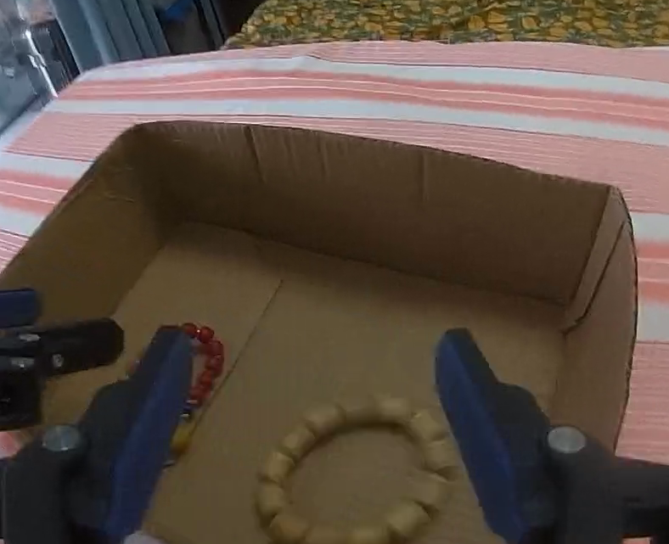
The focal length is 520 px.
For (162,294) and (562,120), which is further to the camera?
(562,120)

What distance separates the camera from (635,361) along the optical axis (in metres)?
0.252

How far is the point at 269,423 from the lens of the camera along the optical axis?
0.881 feet

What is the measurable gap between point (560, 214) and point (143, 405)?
212 mm

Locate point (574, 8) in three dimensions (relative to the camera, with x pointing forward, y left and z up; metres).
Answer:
(1.189, -0.675, 0.696)

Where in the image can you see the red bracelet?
(206, 351)

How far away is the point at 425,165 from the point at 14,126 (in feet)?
6.668

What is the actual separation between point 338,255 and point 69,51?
1.689 meters

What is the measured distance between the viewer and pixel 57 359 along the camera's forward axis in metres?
0.165

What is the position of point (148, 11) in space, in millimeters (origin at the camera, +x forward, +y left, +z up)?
(1703, 704, 971)

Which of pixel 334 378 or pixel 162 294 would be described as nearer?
pixel 334 378

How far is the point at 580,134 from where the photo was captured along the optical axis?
0.386 metres

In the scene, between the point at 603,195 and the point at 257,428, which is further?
the point at 257,428

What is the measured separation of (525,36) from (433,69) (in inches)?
32.10

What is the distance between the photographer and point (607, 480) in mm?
70

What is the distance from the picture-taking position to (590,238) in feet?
0.781

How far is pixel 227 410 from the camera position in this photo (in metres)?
0.276

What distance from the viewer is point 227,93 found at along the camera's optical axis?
51.1cm
